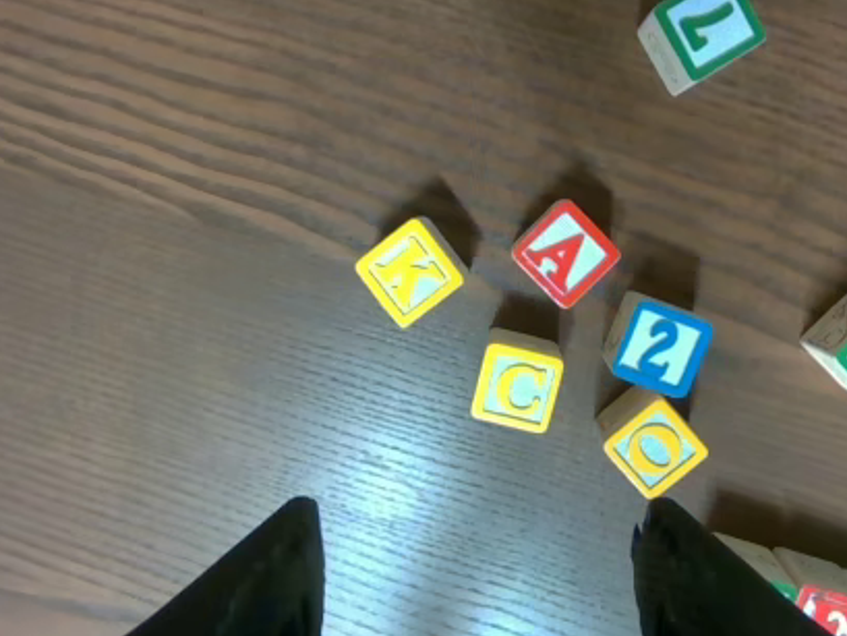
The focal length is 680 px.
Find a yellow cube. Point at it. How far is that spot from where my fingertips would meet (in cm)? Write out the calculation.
Where the fingertips would meet: at (466, 537), depth ≈ 9.5 cm
Yellow cube: at (411, 270), depth ≈ 24.7 cm
Forward = object depth - fingertip depth = 24.7 - 9.5 = 15.2 cm
Right of the fingertips ≈ -2.2 cm
Down from the fingertips ≈ -4.4 cm
Total distance = sqrt(forward^2 + right^2 + down^2) = sqrt(15.2^2 + (-2.2)^2 + (-4.4)^2) = 16.0 cm
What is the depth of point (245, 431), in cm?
29.1
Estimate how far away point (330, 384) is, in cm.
28.7
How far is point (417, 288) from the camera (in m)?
0.248
